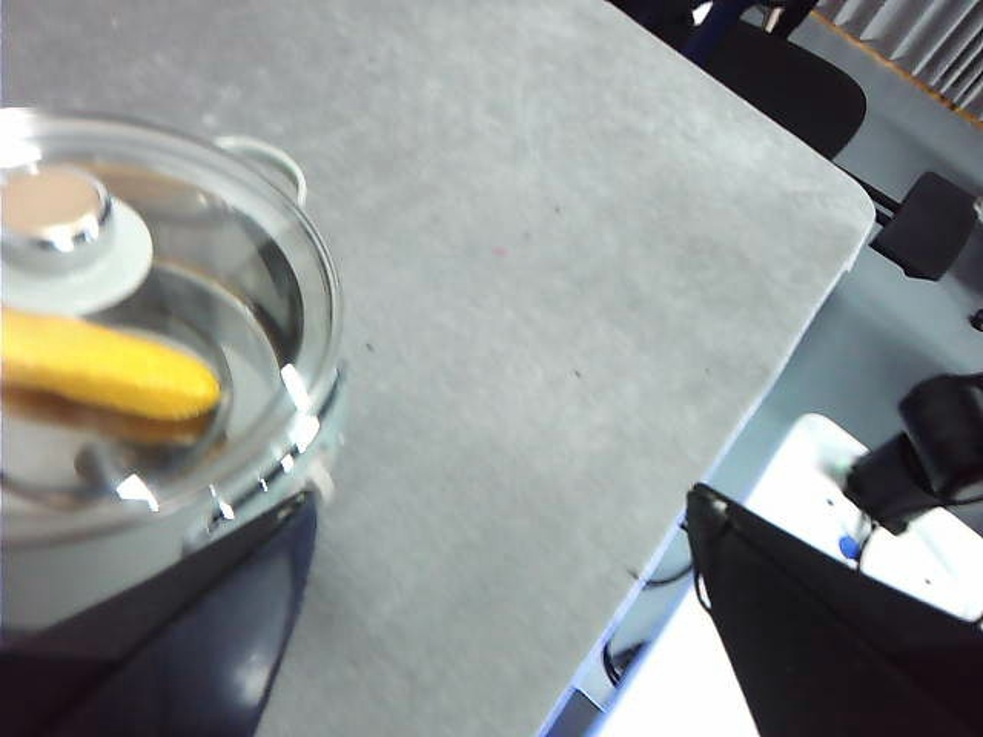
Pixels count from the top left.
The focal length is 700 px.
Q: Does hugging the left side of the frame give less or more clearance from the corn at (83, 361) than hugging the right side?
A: less
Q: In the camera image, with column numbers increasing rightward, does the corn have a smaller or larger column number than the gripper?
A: smaller
